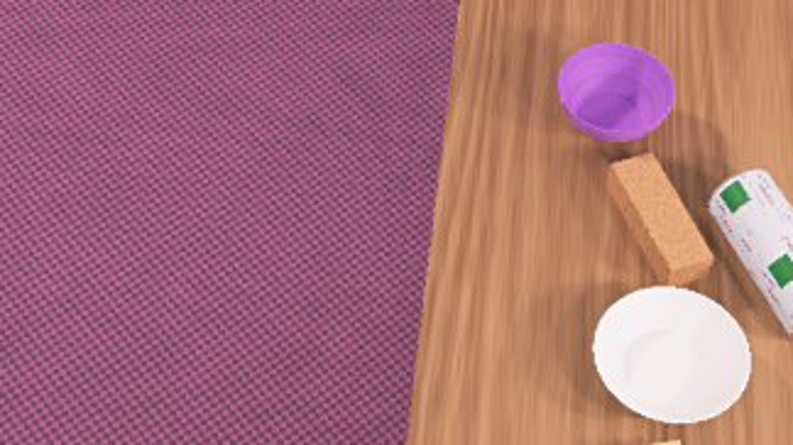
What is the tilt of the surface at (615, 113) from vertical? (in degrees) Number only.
90
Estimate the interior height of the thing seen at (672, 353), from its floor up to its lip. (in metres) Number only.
0.022
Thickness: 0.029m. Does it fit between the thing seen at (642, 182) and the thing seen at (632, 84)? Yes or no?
No.
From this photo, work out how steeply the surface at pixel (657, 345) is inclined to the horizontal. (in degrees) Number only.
0
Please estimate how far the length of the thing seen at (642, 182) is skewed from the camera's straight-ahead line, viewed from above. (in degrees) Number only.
22
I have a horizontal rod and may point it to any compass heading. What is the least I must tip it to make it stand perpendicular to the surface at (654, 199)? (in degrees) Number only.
90
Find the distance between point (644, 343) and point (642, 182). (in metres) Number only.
0.135
